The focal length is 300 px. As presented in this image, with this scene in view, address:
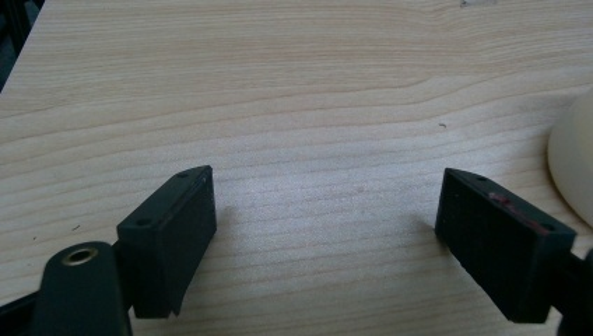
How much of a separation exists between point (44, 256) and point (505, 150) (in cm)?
16.8

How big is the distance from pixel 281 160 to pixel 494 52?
0.117 m

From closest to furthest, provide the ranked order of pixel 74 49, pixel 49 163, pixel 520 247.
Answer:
pixel 520 247 → pixel 49 163 → pixel 74 49

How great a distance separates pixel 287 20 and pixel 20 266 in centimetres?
14.7

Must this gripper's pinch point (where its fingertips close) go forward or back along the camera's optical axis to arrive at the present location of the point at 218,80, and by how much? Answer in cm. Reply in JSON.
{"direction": "forward", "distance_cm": 2.1}

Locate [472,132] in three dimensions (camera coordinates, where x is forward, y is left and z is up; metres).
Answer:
(0.122, -0.072, 0.014)

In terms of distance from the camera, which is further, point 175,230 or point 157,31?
point 157,31

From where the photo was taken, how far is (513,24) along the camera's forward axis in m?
0.154

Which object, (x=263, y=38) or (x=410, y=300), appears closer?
(x=410, y=300)

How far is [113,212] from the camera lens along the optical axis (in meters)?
0.103

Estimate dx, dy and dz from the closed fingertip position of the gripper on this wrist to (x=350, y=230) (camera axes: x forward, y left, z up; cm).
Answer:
(-1.0, -0.8, -1.4)

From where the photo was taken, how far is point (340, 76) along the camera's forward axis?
13.6 centimetres

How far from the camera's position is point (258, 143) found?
118 mm

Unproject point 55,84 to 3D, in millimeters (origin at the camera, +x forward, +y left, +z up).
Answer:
(131, 104, 36)

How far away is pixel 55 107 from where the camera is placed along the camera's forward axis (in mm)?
125

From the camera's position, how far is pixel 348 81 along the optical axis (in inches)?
5.29

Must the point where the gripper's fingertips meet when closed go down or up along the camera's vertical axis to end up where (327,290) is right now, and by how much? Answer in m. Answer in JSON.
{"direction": "down", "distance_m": 0.031}

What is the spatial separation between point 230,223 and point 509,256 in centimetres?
7.8

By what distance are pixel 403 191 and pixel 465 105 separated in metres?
0.052

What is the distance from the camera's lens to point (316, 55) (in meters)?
0.142

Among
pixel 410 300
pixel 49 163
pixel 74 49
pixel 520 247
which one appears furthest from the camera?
pixel 74 49

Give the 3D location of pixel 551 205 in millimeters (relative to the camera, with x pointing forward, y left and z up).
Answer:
(107, -91, -13)

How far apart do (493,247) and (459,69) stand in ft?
0.323

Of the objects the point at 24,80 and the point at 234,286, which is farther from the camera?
the point at 24,80

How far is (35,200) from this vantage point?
105 millimetres

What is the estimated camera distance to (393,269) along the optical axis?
3.78 inches

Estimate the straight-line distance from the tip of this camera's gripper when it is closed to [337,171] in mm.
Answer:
7
